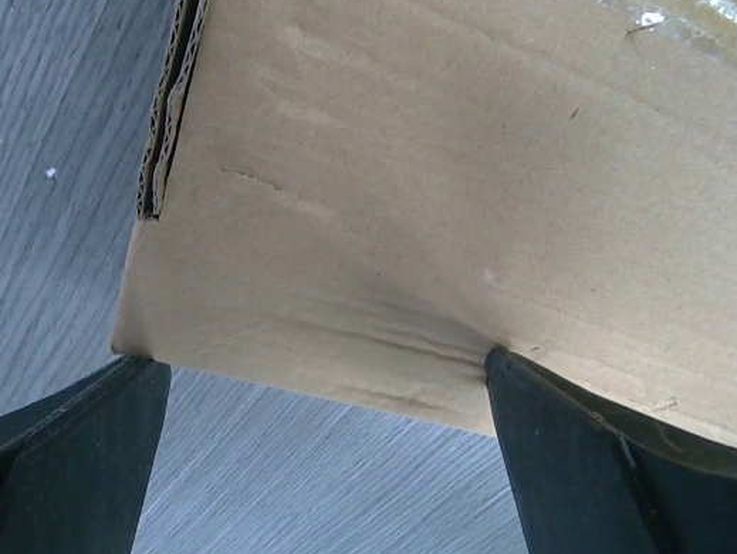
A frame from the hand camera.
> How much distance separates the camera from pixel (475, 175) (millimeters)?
120 millimetres
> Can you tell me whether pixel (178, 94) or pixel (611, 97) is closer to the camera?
pixel (178, 94)
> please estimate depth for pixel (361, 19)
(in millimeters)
99 millimetres
